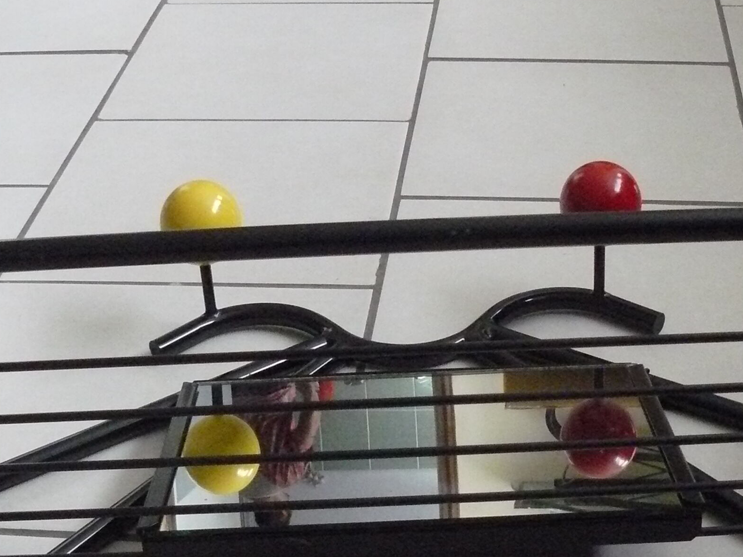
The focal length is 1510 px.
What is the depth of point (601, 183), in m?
1.101
